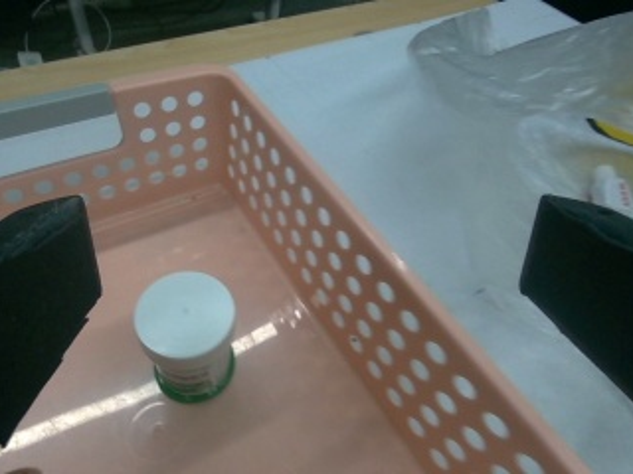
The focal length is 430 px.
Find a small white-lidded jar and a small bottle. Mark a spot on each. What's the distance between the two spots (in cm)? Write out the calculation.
Small white-lidded jar: pixel (184, 311), depth: about 17.5 cm
Small bottle: pixel (610, 192), depth: about 30.9 cm
Difference across the image: about 28.2 cm
Depth difference = 30.9 - 17.5 = 13.4 cm
Straight-line distance = sqrt(difference across the image^2 + depth difference^2) = sqrt(28.2^2 + 13.4^2) = 31.2 cm
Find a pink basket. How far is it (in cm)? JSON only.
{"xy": [214, 202], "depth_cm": 28.2}
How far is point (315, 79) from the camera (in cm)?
38.7
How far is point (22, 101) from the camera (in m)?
0.203
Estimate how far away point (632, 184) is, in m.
0.340
